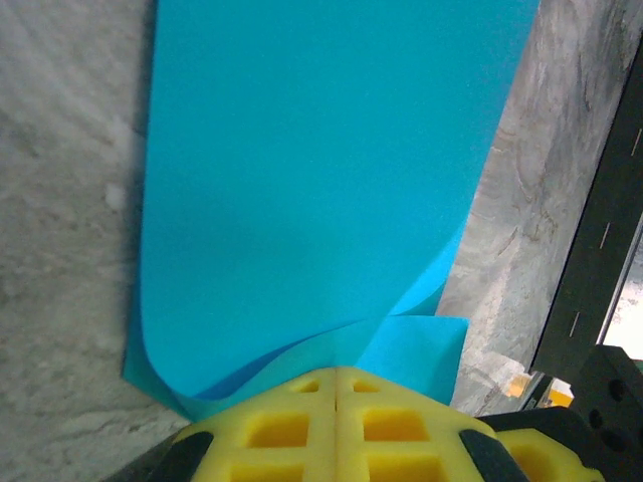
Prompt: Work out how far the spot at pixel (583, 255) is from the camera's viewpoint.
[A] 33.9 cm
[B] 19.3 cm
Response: [A] 33.9 cm

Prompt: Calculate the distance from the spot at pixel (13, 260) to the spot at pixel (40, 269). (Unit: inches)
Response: 0.1 in

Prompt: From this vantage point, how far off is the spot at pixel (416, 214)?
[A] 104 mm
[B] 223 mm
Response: [A] 104 mm

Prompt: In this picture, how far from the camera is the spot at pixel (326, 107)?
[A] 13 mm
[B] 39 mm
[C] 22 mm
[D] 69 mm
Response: [D] 69 mm

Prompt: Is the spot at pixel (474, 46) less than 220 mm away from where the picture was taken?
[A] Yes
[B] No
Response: [A] Yes

